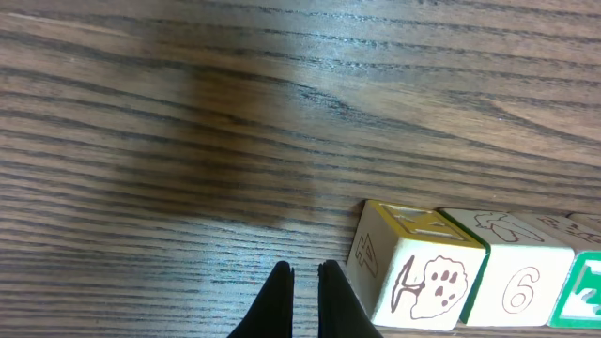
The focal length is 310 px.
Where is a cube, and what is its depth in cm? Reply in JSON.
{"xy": [416, 257], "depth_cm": 8.7}
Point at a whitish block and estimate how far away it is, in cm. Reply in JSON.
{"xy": [577, 313], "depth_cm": 10.2}
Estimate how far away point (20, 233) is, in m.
0.099
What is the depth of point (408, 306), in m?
0.091
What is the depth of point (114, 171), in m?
0.098
